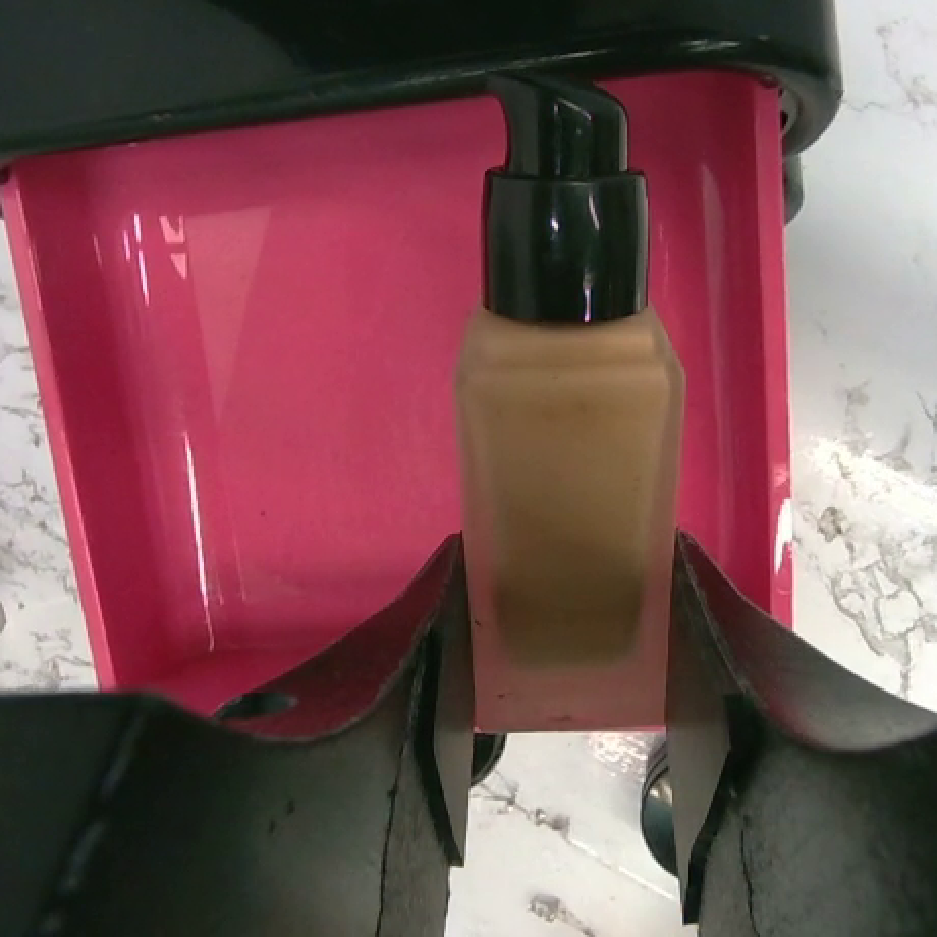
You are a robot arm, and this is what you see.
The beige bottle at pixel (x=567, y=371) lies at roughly 0.108 meters from the camera.
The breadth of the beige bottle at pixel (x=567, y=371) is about 0.031 meters.
